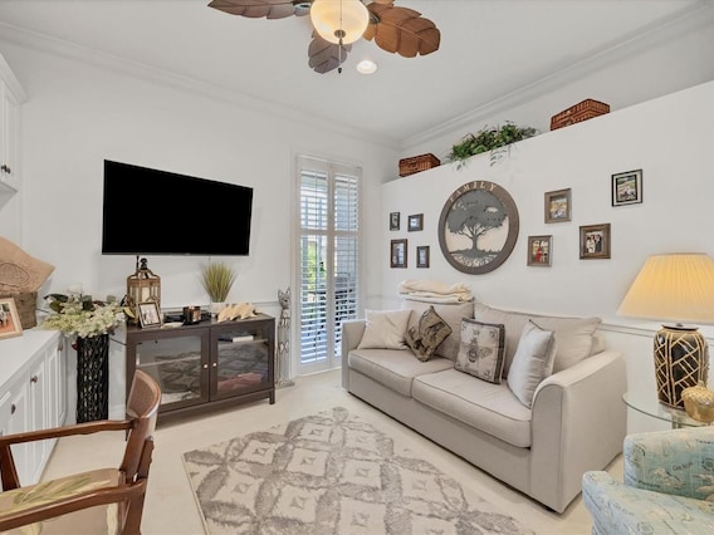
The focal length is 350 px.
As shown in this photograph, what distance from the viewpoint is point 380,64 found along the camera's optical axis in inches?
110

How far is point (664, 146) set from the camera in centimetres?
213

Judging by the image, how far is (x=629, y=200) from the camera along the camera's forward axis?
7.50 ft

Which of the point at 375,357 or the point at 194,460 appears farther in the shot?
the point at 375,357

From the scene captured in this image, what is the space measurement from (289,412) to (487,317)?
1829 millimetres

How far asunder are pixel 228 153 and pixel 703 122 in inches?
141

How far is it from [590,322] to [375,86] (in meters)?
2.57

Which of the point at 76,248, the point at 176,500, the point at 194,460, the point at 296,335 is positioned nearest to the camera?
the point at 176,500

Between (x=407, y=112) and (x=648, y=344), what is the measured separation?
2.92 meters

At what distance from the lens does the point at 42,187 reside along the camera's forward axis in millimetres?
2698

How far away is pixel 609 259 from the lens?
2398 mm

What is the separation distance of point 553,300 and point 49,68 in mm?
4199

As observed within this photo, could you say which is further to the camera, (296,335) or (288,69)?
(296,335)

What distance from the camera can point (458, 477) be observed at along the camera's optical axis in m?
2.06

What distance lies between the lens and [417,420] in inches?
99.2

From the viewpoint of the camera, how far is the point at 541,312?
9.25ft

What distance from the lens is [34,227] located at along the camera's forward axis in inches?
105

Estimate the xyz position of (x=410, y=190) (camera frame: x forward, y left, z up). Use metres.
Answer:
(4.06, -0.63, 0.90)

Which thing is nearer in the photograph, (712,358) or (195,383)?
(712,358)

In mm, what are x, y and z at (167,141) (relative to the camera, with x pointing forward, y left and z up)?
(3142, 1632, 1097)

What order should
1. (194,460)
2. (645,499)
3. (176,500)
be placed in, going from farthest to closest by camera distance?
1. (194,460)
2. (176,500)
3. (645,499)

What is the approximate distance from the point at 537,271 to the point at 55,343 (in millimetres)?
3539

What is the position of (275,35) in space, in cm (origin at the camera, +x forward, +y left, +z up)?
(247, 55, 161)
